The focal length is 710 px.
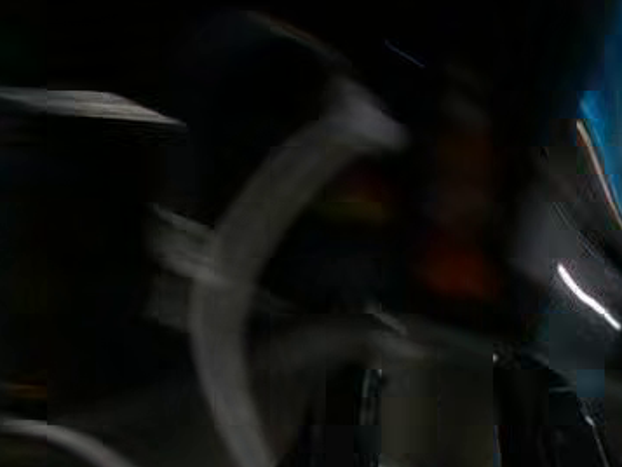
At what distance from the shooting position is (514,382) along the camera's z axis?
0.298 ft

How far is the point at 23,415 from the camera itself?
0.532m

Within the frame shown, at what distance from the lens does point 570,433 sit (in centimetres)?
7.8

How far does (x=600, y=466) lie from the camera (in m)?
0.073

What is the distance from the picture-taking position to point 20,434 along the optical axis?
52.3 cm

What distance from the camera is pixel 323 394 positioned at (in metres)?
0.087

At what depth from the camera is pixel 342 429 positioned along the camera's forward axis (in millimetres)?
80
